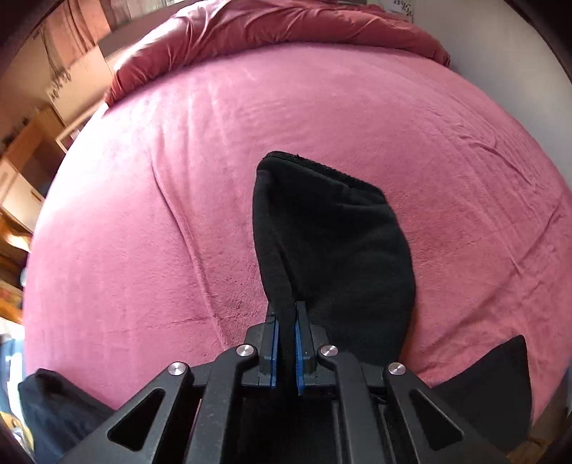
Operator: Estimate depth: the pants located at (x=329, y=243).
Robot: 14.9 centimeters
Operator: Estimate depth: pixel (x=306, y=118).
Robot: 26.5 centimeters
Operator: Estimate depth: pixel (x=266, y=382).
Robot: 6.1 centimeters
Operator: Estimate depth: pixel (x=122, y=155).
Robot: 28.2 centimeters
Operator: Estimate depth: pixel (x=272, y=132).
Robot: 25.2 centimeters
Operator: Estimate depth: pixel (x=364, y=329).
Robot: 12.7 centimeters
